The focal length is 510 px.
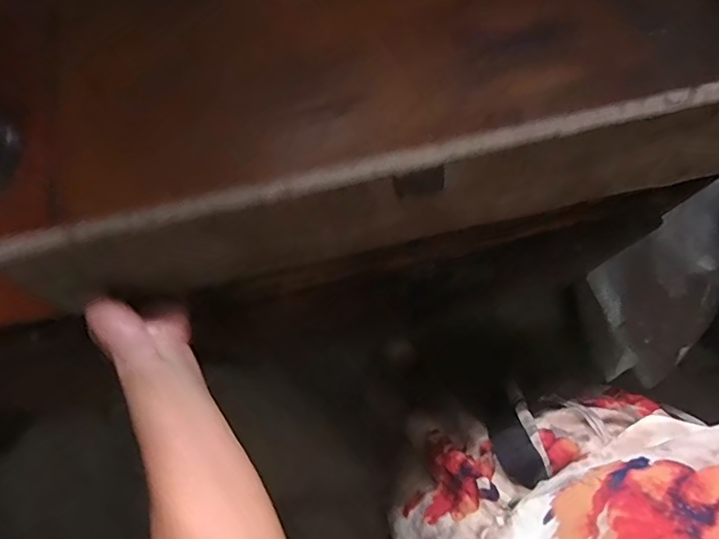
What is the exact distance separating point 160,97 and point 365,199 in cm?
39.0

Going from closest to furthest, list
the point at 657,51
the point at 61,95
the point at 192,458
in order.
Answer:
the point at 192,458 → the point at 657,51 → the point at 61,95

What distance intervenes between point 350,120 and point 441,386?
2.029ft

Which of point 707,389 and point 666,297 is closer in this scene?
point 666,297

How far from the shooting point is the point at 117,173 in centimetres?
68.2

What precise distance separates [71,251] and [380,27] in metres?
0.429

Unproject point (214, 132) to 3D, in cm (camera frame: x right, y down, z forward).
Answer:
(-19.6, -18.7, 71.3)

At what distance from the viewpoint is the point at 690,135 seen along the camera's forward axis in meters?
0.456

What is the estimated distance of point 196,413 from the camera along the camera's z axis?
1.330 feet

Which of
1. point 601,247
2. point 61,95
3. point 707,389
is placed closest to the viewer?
point 61,95

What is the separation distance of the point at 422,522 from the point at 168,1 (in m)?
0.672

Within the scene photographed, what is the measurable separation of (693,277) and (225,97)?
868 mm

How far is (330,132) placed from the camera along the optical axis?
0.567m

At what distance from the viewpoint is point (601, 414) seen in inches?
16.74

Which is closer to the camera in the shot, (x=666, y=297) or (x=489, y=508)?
(x=489, y=508)

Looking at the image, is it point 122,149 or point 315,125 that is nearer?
point 315,125

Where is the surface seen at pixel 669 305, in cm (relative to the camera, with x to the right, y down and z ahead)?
(61.8, 7.1, 97.9)

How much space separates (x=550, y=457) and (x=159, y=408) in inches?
12.25

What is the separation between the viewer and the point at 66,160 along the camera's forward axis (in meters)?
0.658

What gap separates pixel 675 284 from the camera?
94.7 centimetres

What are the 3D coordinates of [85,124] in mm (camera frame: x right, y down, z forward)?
(-342, -182, 666)

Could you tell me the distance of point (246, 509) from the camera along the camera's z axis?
36.3cm

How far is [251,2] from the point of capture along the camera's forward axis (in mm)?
665
